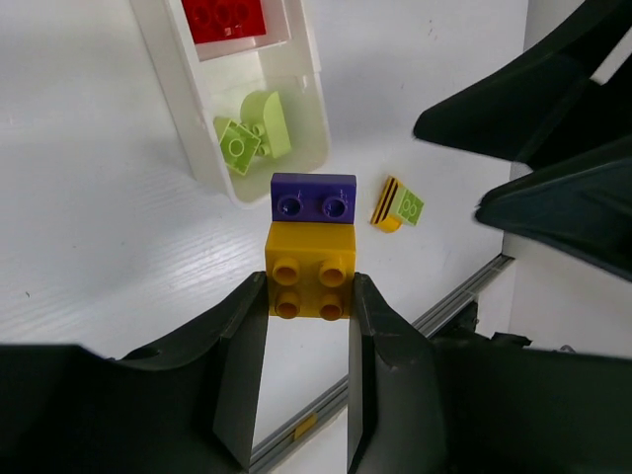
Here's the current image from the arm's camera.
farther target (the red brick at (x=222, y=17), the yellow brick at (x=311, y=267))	The red brick.
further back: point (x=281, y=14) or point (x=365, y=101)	Point (x=365, y=101).
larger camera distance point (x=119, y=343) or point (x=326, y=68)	Point (x=326, y=68).
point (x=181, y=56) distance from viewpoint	22 cm.
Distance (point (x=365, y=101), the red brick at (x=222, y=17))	19 cm.
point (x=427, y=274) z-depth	59 cm.
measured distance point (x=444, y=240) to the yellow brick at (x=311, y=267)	51 cm.
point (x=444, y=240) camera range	61 cm.
